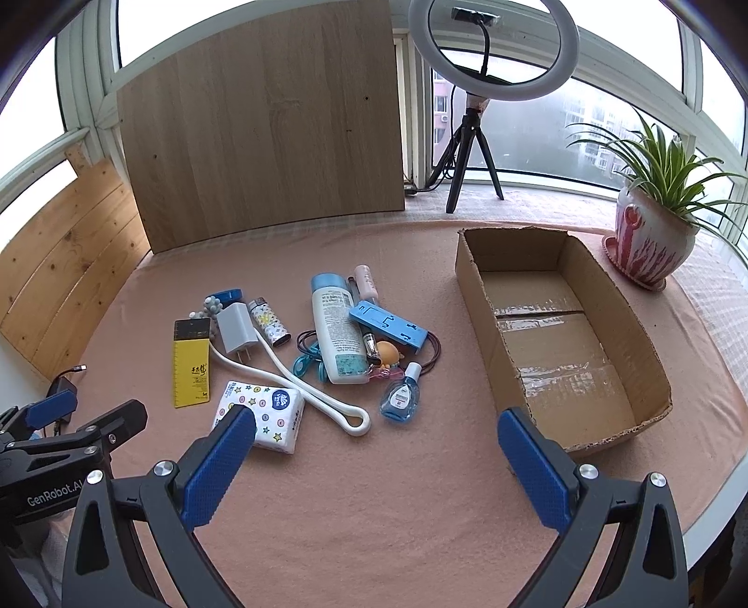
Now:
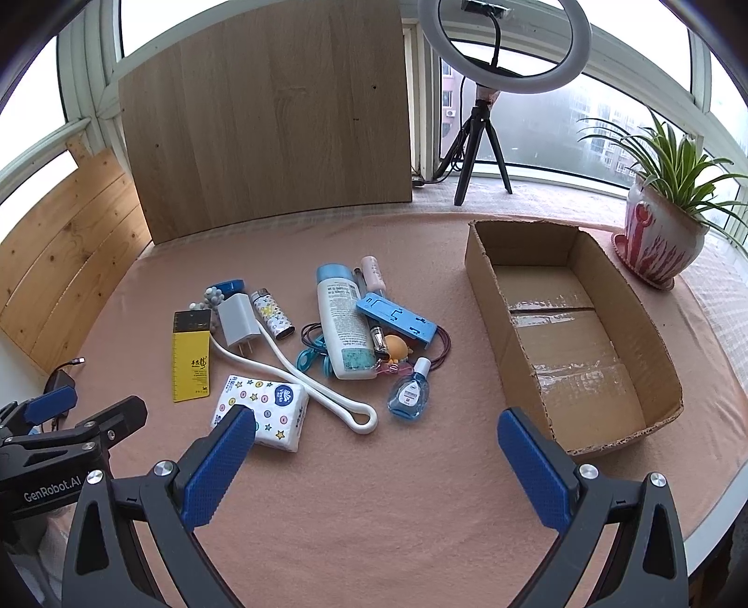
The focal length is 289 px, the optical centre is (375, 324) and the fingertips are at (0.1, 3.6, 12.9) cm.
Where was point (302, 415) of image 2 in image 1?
[298, 418]
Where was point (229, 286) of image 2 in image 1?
[227, 296]
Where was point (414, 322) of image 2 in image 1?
[406, 328]
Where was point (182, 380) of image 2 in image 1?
[183, 387]
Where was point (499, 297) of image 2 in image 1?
[486, 303]
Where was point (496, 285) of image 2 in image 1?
[483, 291]
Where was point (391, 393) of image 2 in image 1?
[383, 397]
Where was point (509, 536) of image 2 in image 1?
[499, 534]
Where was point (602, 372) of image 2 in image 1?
[591, 373]
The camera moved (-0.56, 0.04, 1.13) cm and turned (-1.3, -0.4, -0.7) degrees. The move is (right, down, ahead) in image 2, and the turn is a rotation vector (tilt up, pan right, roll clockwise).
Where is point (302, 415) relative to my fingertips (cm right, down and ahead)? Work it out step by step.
Same point in image 1: (298, 418)
Lens distortion: small
Corrected for the turn = (298, 418) rotated by (1.3, 0.4, 0.7) degrees = (300, 410)
Disparity in y = 410 - 415 = -5 px, too small to triangulate
Depth by eye ≈ 22.7 cm
Right of the camera ≈ -6.1 cm
Down from the camera ≈ 7.5 cm
From the fingertips = (right, down, depth) - fingertips = (-6.1, 7.5, 22.7) - (0.1, 3.6, 12.9) = (-6.2, 3.9, 9.8) cm
Between the fingers? no
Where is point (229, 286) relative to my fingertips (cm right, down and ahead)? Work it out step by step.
Same point in image 1: (227, 296)
Lens distortion: too large to triangulate
Depth by eye ≈ 31.1 cm
Right of the camera ≈ -17.4 cm
Down from the camera ≈ -4.5 cm
From the fingertips = (right, down, depth) - fingertips = (-17.4, -4.5, 31.1) - (0.1, 3.6, 12.9) = (-17.5, -8.1, 18.2) cm
Between the fingers? no
